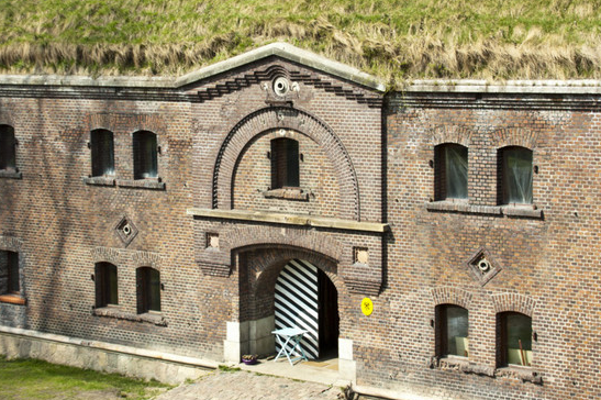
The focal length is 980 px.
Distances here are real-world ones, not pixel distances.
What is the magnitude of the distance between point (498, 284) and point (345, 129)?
3912mm

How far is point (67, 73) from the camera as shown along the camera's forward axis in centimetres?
2129

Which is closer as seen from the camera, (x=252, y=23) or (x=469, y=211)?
(x=469, y=211)

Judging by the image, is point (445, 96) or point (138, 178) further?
point (138, 178)

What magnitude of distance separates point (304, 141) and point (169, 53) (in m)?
3.75

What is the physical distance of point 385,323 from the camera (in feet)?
60.1

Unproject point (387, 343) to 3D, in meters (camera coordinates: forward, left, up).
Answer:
(18.37, -1.62, -2.68)

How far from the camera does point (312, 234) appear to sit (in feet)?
61.5

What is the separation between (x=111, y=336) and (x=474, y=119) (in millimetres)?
9676

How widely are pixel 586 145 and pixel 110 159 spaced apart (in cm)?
1026

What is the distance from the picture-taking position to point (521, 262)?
1683cm

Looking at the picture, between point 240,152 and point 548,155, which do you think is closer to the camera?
point 548,155

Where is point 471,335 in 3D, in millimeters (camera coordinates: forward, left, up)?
(17527, -3046, -2411)

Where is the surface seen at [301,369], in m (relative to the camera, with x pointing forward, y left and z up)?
(19.78, -0.02, -3.42)

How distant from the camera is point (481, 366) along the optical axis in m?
17.4

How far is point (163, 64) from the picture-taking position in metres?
20.3

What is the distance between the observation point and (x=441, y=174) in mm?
17561

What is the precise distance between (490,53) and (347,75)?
254 cm

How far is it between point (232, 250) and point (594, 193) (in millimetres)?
7229

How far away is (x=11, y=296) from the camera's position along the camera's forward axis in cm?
2302

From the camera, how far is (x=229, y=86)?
62.7 feet
